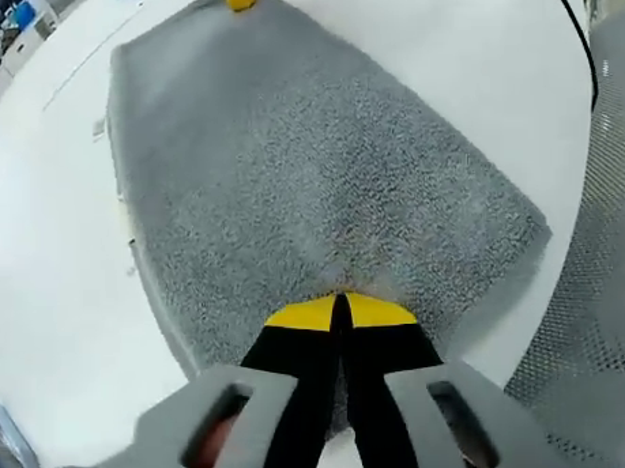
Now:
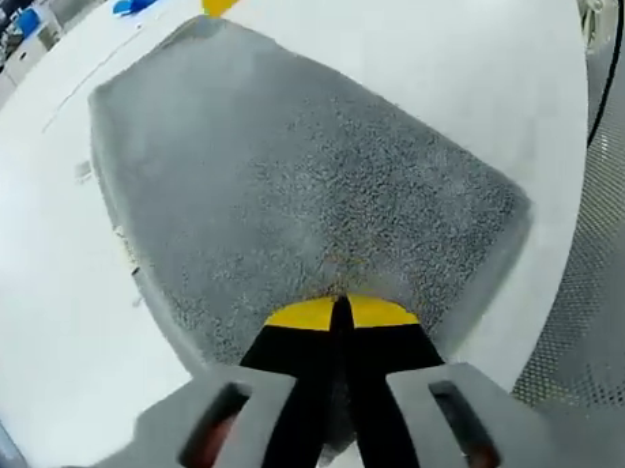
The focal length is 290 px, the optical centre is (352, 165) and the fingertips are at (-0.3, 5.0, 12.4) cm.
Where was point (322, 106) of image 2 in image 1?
[339, 91]
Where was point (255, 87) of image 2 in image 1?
[271, 61]
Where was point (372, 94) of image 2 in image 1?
[396, 83]
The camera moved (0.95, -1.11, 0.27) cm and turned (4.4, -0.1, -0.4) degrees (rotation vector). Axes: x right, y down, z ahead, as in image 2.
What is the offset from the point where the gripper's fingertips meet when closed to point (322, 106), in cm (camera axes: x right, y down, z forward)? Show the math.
Match in image 1: (339, 91)
Lens distortion: too large to triangulate
Depth by eye ≈ 19.7 cm
Right of the camera = (x − centre x) × depth ÷ focal length = (322 − 352) × 19.7 ÷ 290 = -2.0 cm
Down from the camera = (y − centre y) × depth ÷ focal length = (106 − 165) × 19.7 ÷ 290 = -4.0 cm
Offset = (right, down, depth) − fingertips = (-2.0, -4.0, 19.7) − (-0.3, 5.0, 12.4) = (-1.7, -9.0, 7.3) cm
Is that point where the fingertips would close? no
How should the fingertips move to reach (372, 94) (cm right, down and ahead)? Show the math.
Match in image 1: (396, 83)
Lens distortion: too large to triangulate
Depth by eye ≈ 20.0 cm
Right of the camera = (x − centre x) × depth ÷ focal length = (372 − 352) × 20.0 ÷ 290 = 1.4 cm
Down from the camera = (y − centre y) × depth ÷ focal length = (94 − 165) × 20.0 ÷ 290 = -4.9 cm
Offset = (right, down, depth) − fingertips = (1.4, -4.9, 20.0) − (-0.3, 5.0, 12.4) = (1.7, -9.9, 7.6) cm
Is that point where the fingertips would close? no
